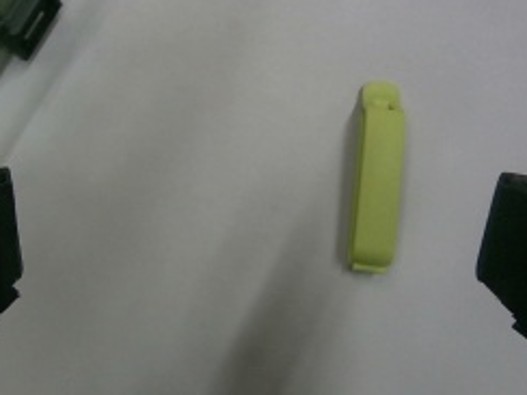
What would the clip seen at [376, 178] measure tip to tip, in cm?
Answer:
Somewhere around 6.5 cm.
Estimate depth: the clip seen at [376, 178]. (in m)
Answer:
That's 0.153 m.
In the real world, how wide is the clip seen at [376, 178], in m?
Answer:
Looks like 0.014 m.
